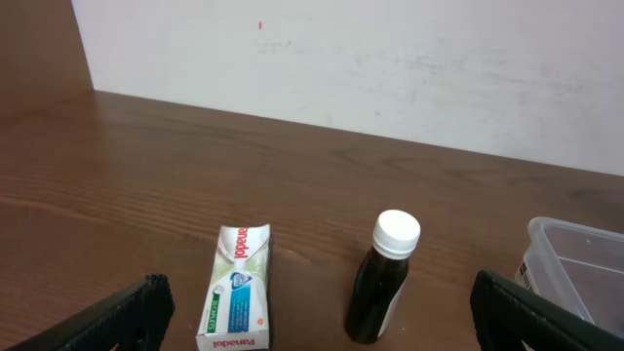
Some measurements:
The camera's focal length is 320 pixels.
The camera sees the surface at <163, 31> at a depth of 61cm.
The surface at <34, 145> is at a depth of 47cm.
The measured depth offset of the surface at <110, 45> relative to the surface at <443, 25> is 12cm.
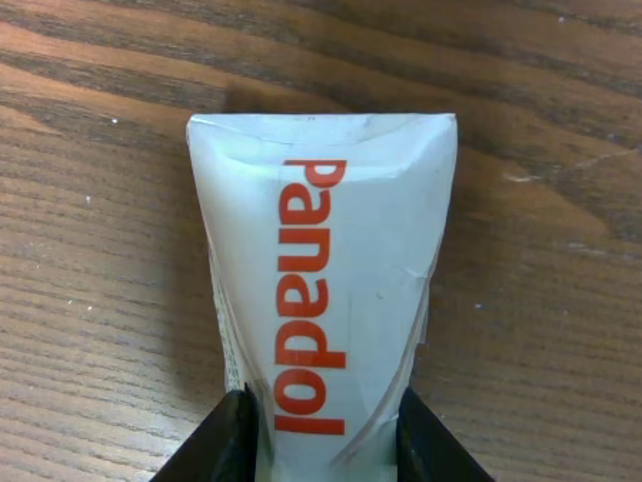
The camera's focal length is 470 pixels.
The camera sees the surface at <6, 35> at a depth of 11cm.
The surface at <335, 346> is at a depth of 8cm.
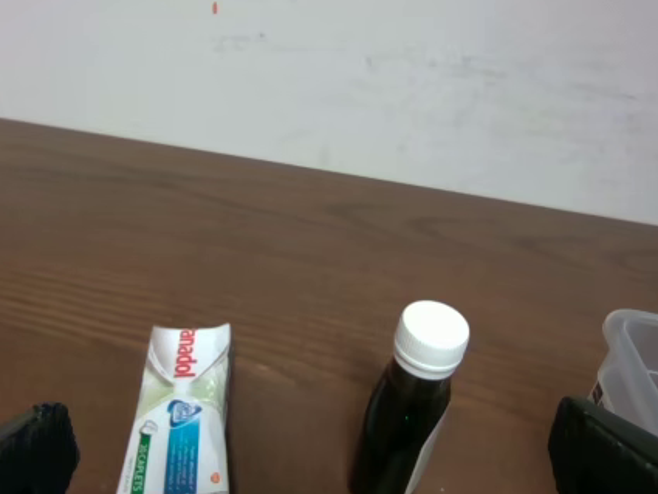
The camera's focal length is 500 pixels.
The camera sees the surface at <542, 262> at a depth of 51cm.
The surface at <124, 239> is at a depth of 45cm.
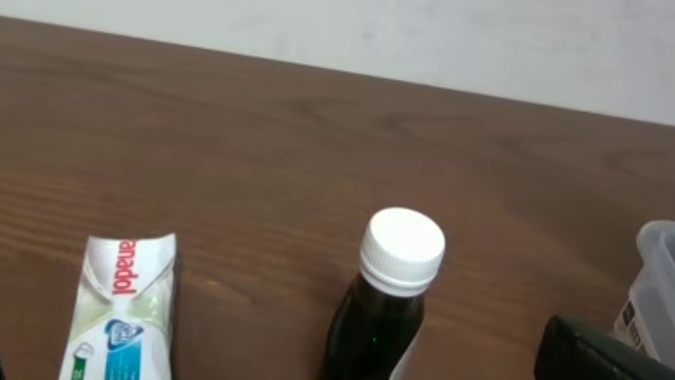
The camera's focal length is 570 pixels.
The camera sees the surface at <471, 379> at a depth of 32cm.
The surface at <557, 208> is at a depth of 48cm.
